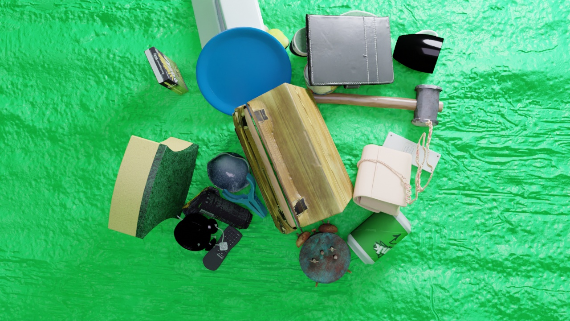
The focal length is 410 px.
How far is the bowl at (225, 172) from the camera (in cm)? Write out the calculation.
Edges: (207, 172), (249, 172)
Actual size across the view ≈ 10.1 cm
Size in the image = 249 - 207 = 42 px
Distance from the camera = focal length · actual size / size in the image = 410 · 10.1 / 42 = 98.6 cm
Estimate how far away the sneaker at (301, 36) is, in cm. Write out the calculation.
Edges: (292, 53), (364, 11)
Actual size across the view ≈ 20.3 cm
Size in the image = √((364 - 292)² + (53 - 11)²) = 83 px
Distance from the camera = focal length · actual size / size in the image = 410 · 20.3 / 83 = 100.3 cm
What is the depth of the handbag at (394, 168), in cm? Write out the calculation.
Edges: (430, 121), (355, 202)
Actual size across the view ≈ 24.4 cm
Size in the image = √((430 - 355)² + (202 - 121)²) = 110 px
Distance from the camera = focal length · actual size / size in the image = 410 · 24.4 / 110 = 90.9 cm
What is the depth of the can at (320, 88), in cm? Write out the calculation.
Edges: (303, 69), (334, 90)
Actual size across the view ≈ 9.0 cm
Size in the image = √((334 - 303)² + (90 - 69)²) = 37 px
Distance from the camera = focal length · actual size / size in the image = 410 · 9.0 / 37 = 99.7 cm
